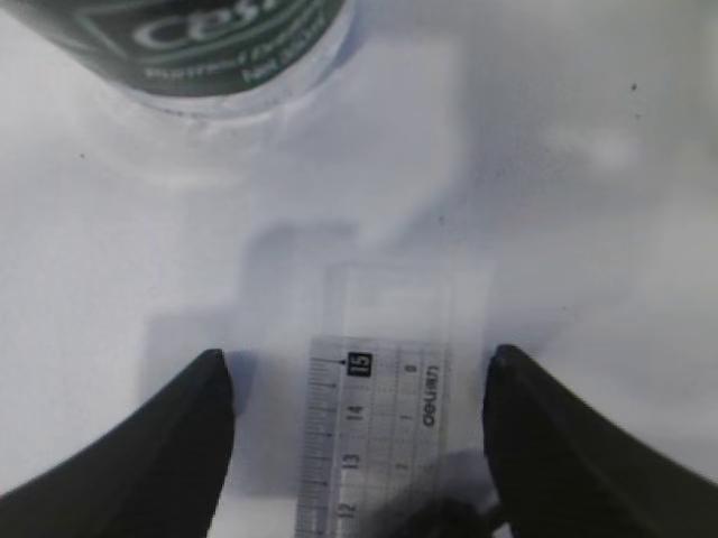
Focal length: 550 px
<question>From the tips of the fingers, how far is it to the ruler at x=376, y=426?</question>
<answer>17 mm.</answer>
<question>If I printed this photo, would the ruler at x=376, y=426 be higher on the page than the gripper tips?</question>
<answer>No.</answer>
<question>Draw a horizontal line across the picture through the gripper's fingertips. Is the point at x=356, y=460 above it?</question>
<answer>No.</answer>
